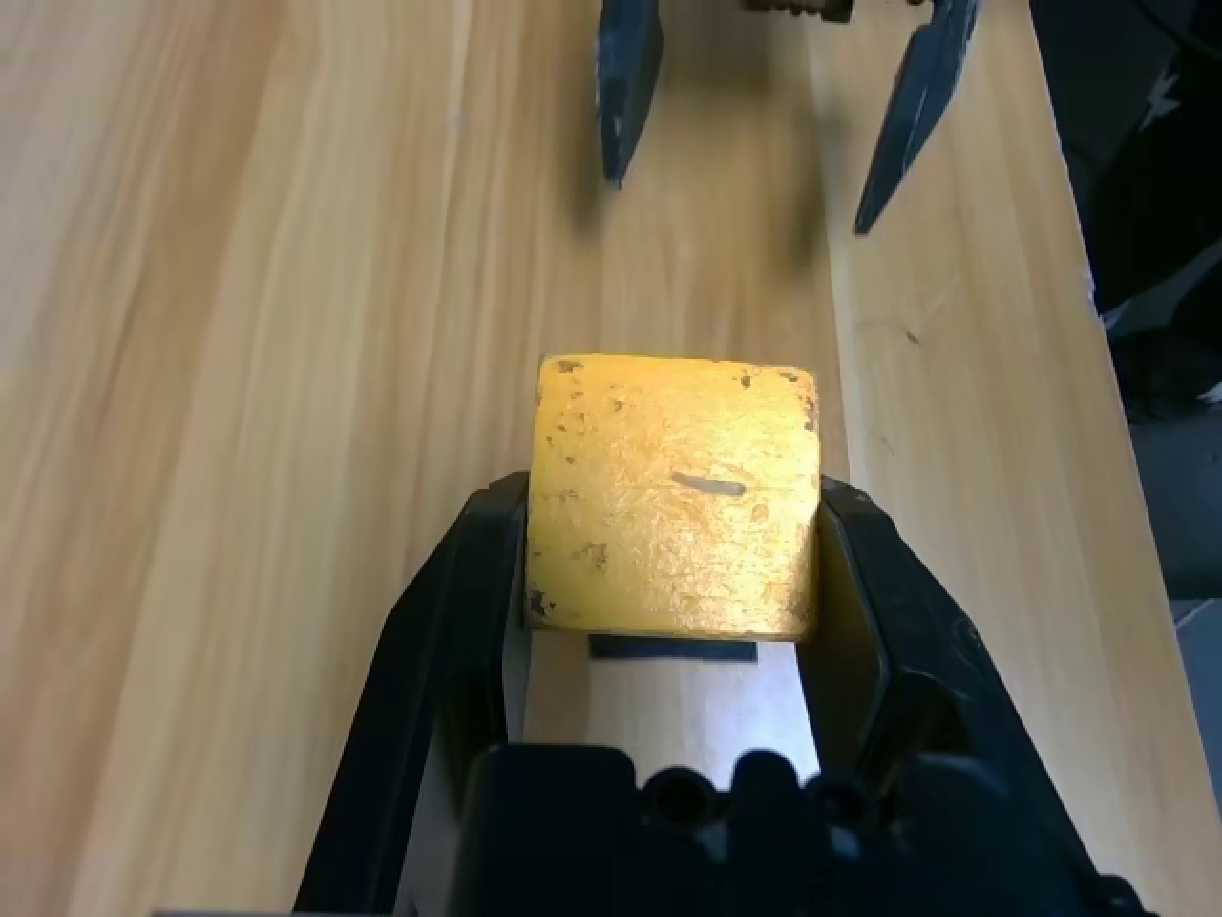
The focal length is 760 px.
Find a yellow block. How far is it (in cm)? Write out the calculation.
Position in the image: (673, 467)
Edges: (529, 490), (815, 504)
Apparent size = √((815 − 529)² + (504 − 490)²) = 286 px
Physical size ≈ 3.9 cm
Distance = focal length × physical size ÷ apparent size = 760 × 3.9 ÷ 286 = 10.4 cm
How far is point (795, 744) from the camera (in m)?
0.208
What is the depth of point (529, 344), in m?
0.256
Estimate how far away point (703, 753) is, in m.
0.208
